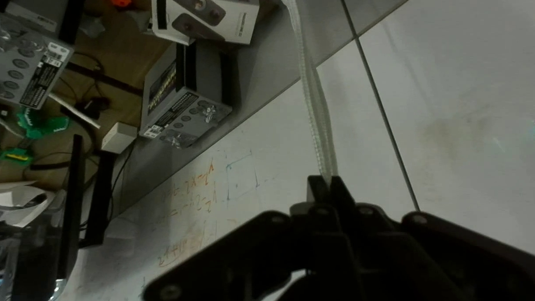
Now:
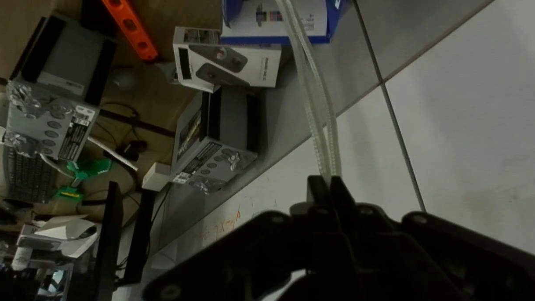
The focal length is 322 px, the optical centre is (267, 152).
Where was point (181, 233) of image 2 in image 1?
[146, 193]
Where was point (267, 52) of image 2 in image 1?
[245, 6]
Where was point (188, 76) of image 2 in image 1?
[164, 26]
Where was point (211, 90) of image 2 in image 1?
[186, 43]
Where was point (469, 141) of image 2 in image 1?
[432, 83]
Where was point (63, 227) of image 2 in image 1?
[8, 193]
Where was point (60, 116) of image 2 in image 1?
[29, 54]
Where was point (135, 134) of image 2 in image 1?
[98, 90]
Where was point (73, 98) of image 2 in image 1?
[45, 34]
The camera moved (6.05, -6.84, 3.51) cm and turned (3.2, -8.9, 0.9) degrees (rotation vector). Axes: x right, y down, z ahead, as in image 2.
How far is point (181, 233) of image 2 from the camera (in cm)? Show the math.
Match in image 1: (146, 193)
Lens distortion: small
Without the rotation = (146, 193) rotated by (-3.2, 8.9, -0.9) degrees = (200, 211)
Disparity in y = 211 − 233 = -22 px
Pixels from centre = 211 − 152 = 59 px
Depth = (focal length × move down − pixels from centre × move ahead) ÷ disparity = (322 × (-6.84) − 59 × 3.51) ÷ (-22) = (-2202.48 − 207.09) ÷ (-22) = -2409.57 ÷ (-22) = 109.5 cm
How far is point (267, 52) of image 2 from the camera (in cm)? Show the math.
Match in image 1: (245, 6)
Lens distortion: small
Without the rotation = (245, 6) rotated by (-3.2, 8.9, -0.9) degrees = (293, 27)
Disparity in x = 293 − 267 = 26 px
Pixels from centre = 293 − 267 = 26 px
Depth = (focal length × move right − pixels from centre × move ahead) ÷ disparity = (322 × 6.05 − 26 × 3.51) ÷ 26 = (1948.1 − 91.26) ÷ 26 = 1856.84 ÷ 26 = 71.4 cm
